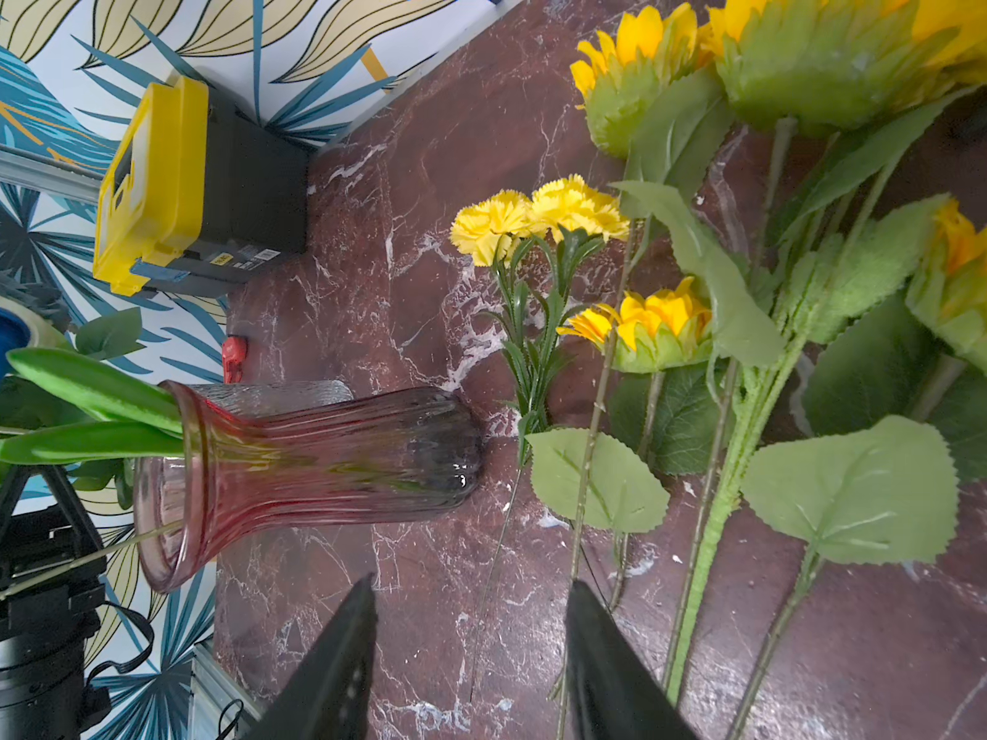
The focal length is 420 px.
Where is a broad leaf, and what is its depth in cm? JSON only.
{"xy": [749, 337], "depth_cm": 18.2}
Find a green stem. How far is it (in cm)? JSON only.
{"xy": [811, 563], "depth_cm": 20.0}
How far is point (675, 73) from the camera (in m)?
0.214
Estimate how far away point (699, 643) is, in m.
0.241
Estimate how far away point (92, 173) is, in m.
0.671
